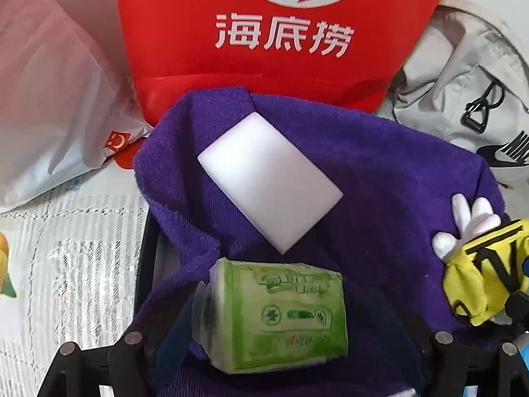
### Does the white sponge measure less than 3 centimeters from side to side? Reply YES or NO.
NO

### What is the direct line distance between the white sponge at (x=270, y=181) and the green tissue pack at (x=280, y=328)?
8.2 centimeters

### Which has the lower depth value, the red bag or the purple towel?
the red bag

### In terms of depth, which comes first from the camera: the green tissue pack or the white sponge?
the green tissue pack

